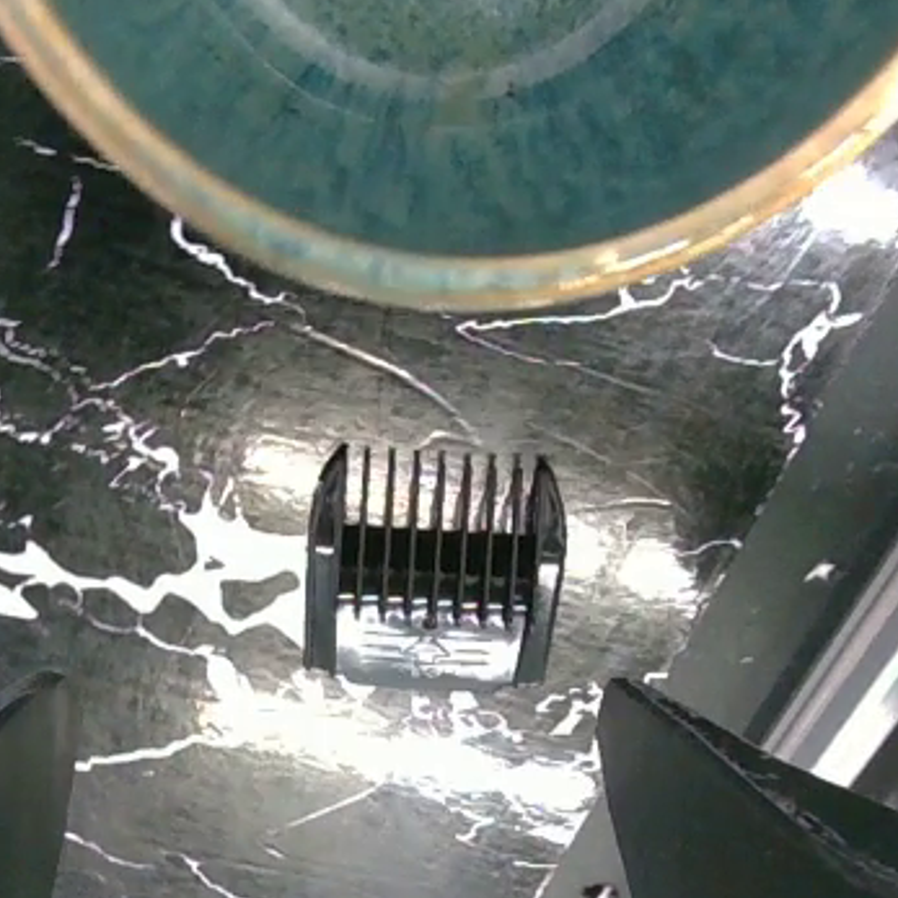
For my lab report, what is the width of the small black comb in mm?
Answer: 50
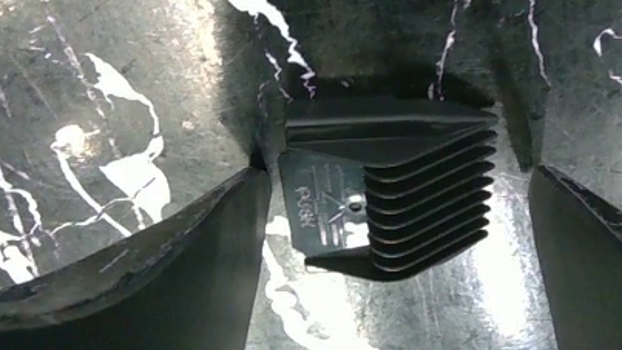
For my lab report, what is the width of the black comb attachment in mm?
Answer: 50
